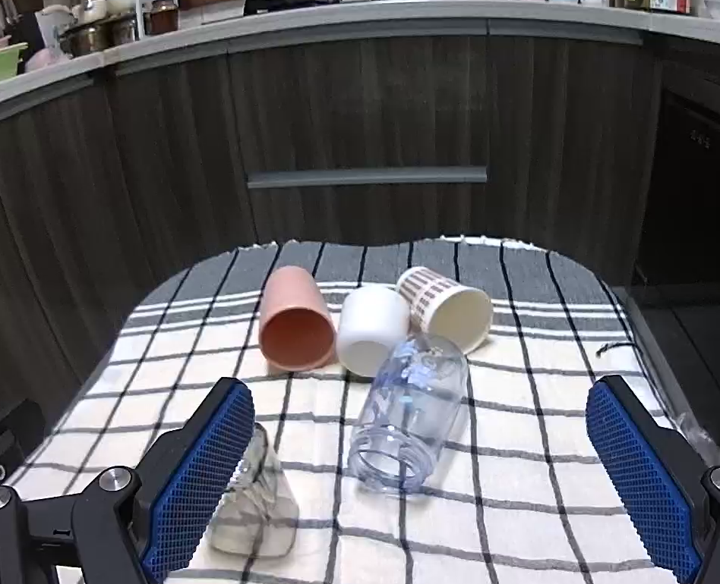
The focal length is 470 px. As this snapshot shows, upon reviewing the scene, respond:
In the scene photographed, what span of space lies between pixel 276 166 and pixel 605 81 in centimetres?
81.7

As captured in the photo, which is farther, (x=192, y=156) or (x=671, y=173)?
(x=192, y=156)

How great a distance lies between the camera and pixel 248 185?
3.809 ft

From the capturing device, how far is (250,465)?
0.857 ft

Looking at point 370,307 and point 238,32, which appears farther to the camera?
point 238,32

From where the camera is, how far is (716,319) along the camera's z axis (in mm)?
682

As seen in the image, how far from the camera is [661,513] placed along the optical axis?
6.7 cm

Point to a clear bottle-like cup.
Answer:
(409, 413)

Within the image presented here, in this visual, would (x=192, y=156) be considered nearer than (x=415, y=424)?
No

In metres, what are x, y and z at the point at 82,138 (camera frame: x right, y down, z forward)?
(-0.726, -0.371, 1.001)

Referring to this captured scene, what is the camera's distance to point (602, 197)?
102.1 centimetres

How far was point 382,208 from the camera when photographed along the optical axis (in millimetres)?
1143

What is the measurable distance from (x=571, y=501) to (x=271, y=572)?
222 mm

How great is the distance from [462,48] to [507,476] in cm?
88.7

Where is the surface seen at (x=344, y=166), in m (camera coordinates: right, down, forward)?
(-0.041, -0.301, 1.100)

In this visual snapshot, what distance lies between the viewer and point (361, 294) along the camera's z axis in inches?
17.74

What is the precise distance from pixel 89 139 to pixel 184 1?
75.6cm

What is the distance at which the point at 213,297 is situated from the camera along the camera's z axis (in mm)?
591
